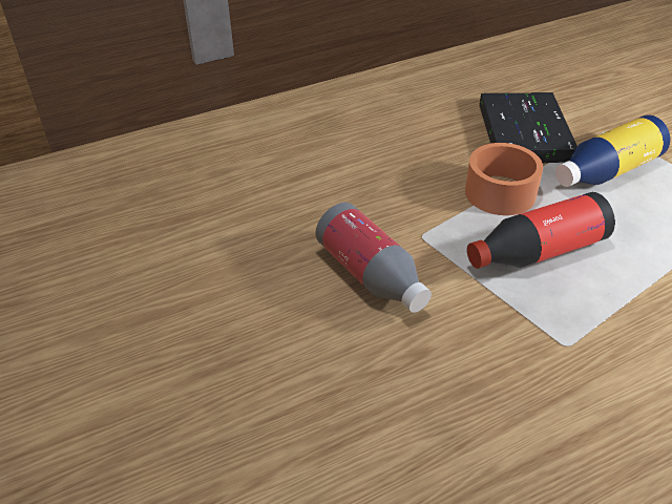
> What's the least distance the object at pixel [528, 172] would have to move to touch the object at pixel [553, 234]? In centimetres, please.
3.9
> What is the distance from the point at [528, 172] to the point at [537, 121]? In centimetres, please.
13.0
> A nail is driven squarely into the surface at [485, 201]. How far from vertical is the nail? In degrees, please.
90
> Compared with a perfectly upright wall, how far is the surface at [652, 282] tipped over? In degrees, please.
85
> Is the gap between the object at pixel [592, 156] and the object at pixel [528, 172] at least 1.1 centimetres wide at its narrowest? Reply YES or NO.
YES.
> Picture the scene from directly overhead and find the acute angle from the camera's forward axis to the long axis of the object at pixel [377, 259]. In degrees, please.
35
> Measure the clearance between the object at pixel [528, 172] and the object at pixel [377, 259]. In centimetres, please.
15.4
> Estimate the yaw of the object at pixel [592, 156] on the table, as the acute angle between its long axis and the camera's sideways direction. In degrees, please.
32
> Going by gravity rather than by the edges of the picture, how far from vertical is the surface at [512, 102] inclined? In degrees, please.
90
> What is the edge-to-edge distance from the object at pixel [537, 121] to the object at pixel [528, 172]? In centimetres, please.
2.1
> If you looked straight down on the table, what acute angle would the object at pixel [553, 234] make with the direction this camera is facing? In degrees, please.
67
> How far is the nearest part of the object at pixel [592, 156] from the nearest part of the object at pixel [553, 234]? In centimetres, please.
4.0
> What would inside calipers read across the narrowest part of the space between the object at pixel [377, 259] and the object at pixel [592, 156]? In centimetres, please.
26.0
